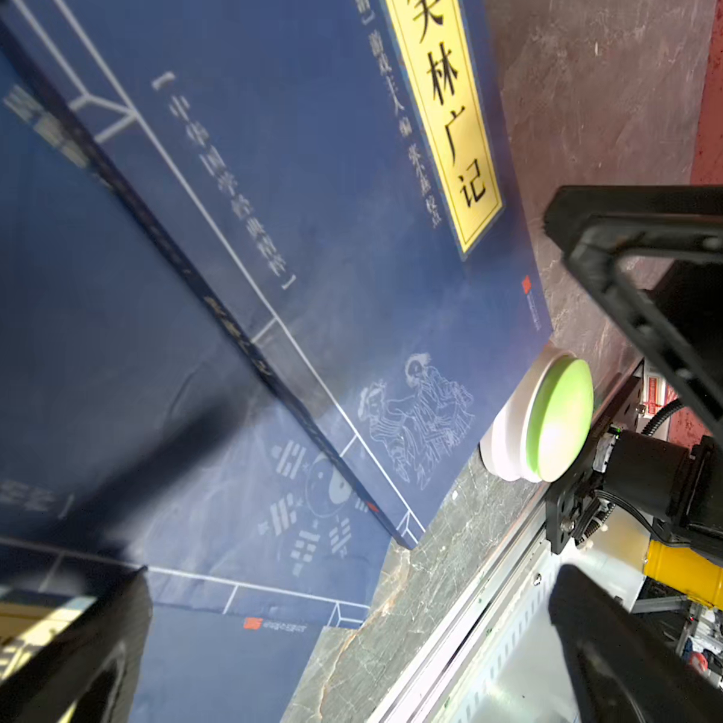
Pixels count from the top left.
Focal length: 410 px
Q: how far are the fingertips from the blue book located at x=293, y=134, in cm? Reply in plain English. The separation between the fingertips and the blue book located at x=293, y=134 measures 10.4 cm.
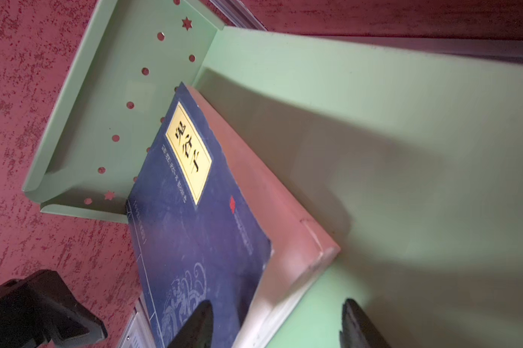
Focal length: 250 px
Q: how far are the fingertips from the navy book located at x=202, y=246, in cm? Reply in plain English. The separation between the fingertips and the navy book located at x=202, y=246 measures 6.5 cm.
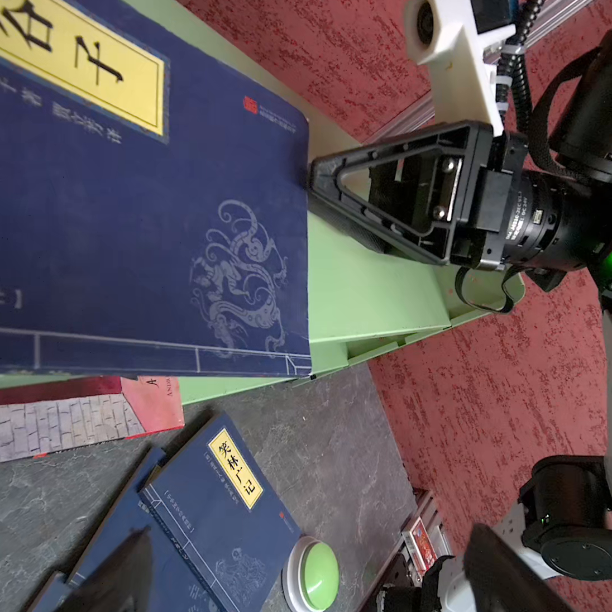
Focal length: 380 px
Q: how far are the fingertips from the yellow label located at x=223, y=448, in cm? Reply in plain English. The separation between the fingertips and the yellow label located at x=223, y=448 measures 37.7 cm.
